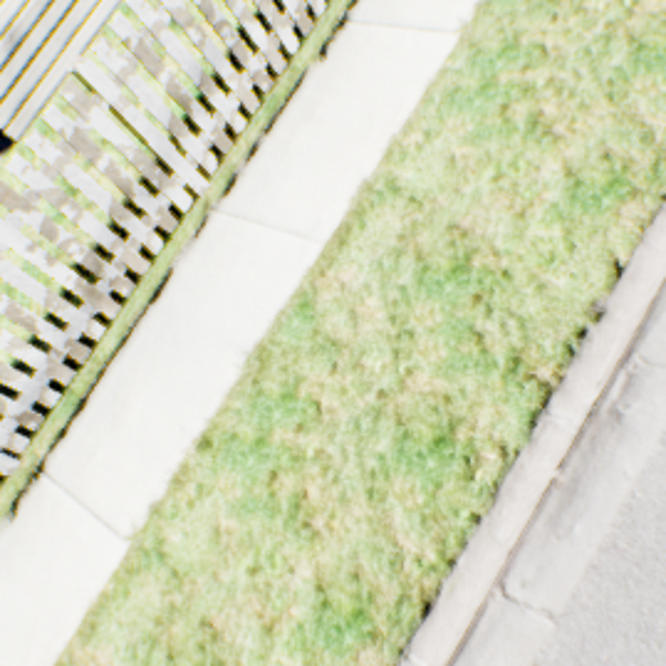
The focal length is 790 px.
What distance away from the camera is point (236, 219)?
19.1 feet

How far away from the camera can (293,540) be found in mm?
4217

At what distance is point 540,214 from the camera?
4.48 m

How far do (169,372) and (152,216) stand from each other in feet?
4.26

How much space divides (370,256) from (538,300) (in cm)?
120

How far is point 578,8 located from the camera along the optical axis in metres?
5.15

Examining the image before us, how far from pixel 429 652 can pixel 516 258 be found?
216cm

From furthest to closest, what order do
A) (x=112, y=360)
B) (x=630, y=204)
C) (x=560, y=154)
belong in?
(x=112, y=360)
(x=560, y=154)
(x=630, y=204)

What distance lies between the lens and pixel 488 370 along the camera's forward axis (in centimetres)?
414

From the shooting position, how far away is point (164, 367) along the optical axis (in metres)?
5.43

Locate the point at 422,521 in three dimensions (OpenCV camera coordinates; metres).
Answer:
(0.46, 0.96, 3.89)

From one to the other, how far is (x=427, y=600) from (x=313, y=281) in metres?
2.23

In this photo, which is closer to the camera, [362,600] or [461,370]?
[362,600]

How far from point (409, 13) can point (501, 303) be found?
2734 millimetres

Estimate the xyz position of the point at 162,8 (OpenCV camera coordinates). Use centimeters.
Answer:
(-112, -214, 568)

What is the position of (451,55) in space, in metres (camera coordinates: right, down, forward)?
(0.82, -1.83, 5.52)

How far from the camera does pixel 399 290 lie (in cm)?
472

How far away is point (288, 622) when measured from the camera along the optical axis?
398cm

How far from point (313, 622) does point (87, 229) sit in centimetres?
322

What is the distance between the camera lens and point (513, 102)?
198 inches

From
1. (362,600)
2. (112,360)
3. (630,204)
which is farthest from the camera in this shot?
(112,360)

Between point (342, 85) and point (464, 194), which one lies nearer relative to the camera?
point (464, 194)

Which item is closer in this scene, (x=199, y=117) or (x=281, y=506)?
(x=281, y=506)
